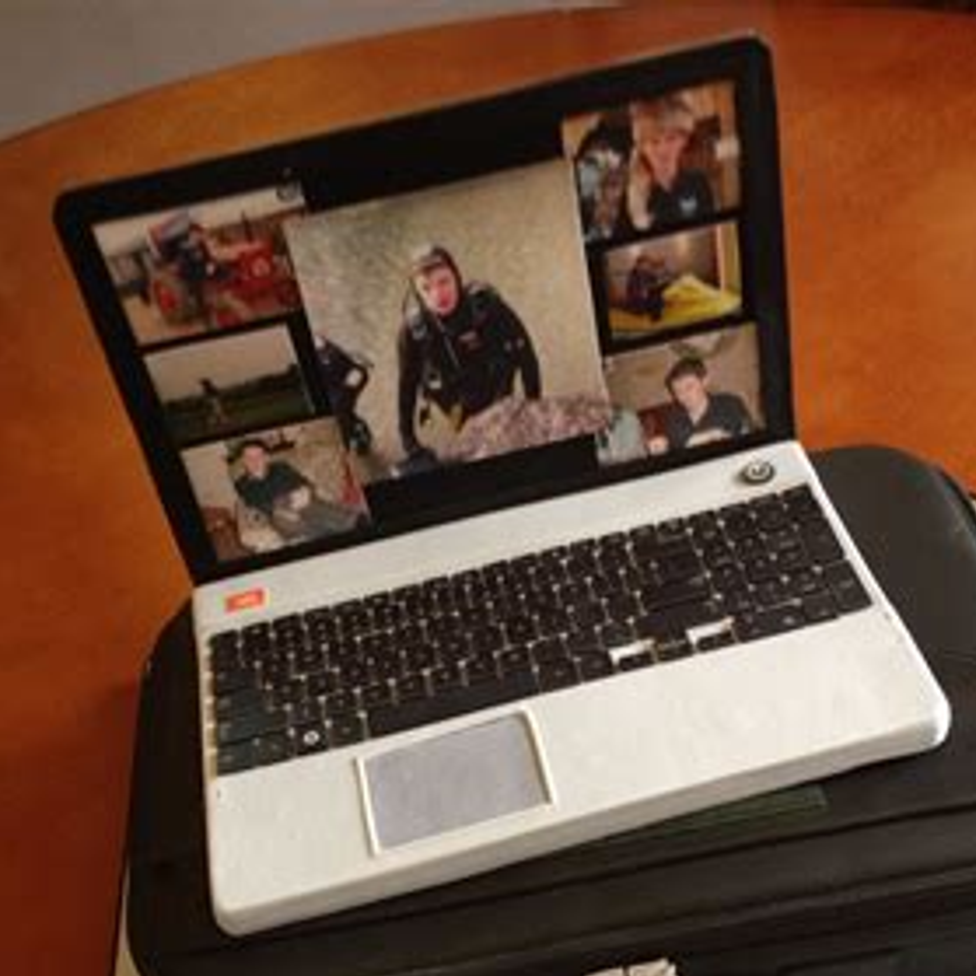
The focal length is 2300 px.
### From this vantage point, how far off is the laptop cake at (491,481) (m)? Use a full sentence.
The z-distance from the camera to the laptop cake at (491,481) is 1.009 m.

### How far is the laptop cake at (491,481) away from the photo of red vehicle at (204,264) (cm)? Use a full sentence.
Between the laptop cake at (491,481) and the photo of red vehicle at (204,264), the distance is 16.1 cm.

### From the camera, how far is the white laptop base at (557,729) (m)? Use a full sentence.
The white laptop base at (557,729) appears at a camera distance of 0.926 m.

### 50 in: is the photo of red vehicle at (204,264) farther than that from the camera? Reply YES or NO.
NO.

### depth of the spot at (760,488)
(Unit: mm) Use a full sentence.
From the viewpoint of this photo, the spot at (760,488) is 1001 mm away.

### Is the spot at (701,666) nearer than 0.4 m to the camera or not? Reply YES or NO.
NO.

